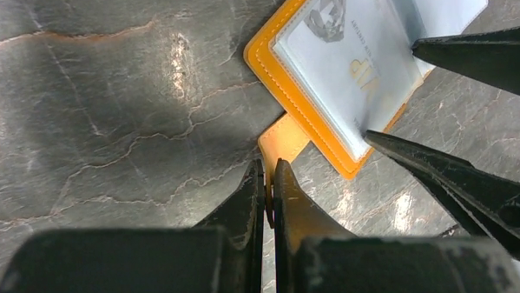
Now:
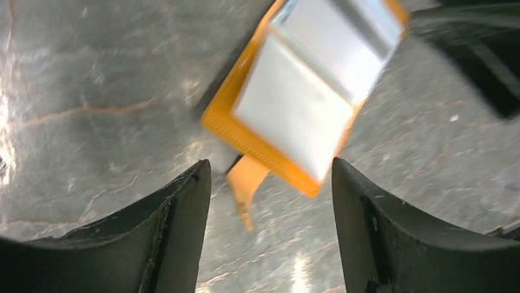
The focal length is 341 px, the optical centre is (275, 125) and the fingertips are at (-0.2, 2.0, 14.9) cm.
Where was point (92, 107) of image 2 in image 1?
[53, 34]
